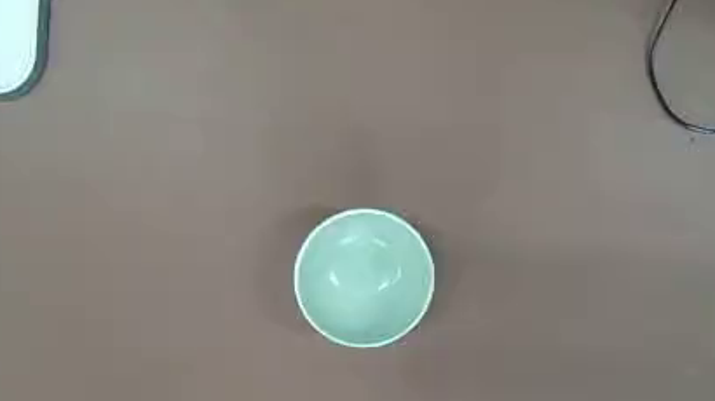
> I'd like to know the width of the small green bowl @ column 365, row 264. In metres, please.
0.123 m
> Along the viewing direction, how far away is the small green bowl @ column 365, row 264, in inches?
24.2 in
